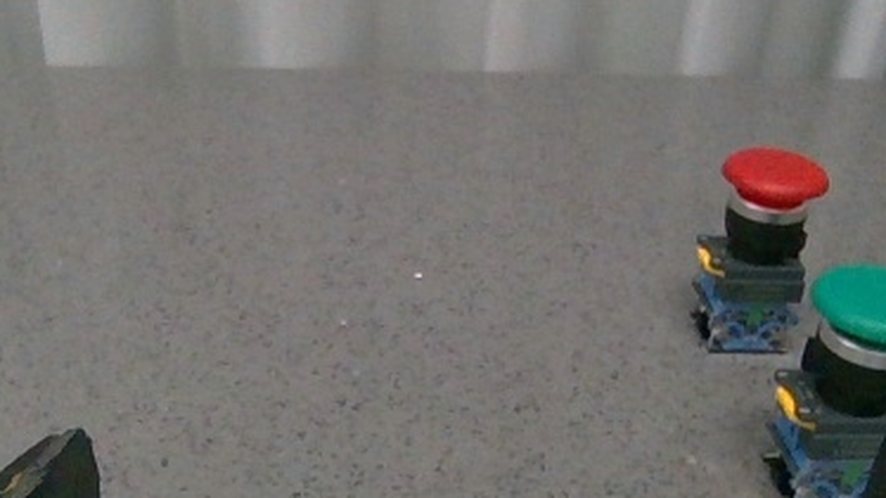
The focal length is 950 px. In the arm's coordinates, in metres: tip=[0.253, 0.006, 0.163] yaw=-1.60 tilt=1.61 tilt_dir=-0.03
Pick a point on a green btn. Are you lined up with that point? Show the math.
Green btn: pixel (863, 359)
Spot straight below the gripper: below the picture
Error right in the picture ≈ 0.133 m
Error up in the picture ≈ 0.148 m
Picture right, in the arm's axes = (cos(yaw), sin(yaw)) = (cos(-1.60), sin(-1.60)) = (-0.029, -1.000)
Picture up, in the arm's axes = (-sin(yaw), cos(yaw)) = (1.000, -0.029)
Move = error right × picture right + error up × picture up = 0.133 × (-0.029, -1.000) + 0.148 × (1.000, -0.029) = (0.144, -0.137) m
Goal = tip + move = (0.253, 0.006) + (0.144, -0.137) = (0.397, -0.131) m
Distance to move = √(0.144² + (-0.137)²) = 0.199 m
Lined up (within 0.02 m)? 0.199 ≥ 0.02, so no
